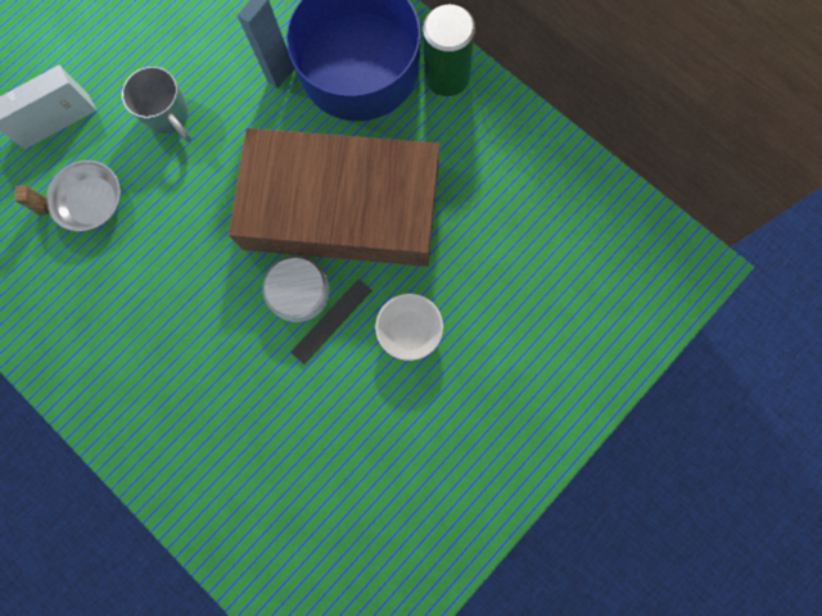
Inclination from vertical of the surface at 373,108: 3°
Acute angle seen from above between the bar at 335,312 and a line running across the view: 48°
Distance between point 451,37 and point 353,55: 19 centimetres
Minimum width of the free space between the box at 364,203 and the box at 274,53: 10 centimetres
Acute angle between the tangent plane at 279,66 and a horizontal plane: 90°
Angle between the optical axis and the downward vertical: 12°
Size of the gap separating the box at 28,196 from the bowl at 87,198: 1 centimetre
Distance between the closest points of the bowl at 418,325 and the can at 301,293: 8 centimetres
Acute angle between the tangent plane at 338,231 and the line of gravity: 90°
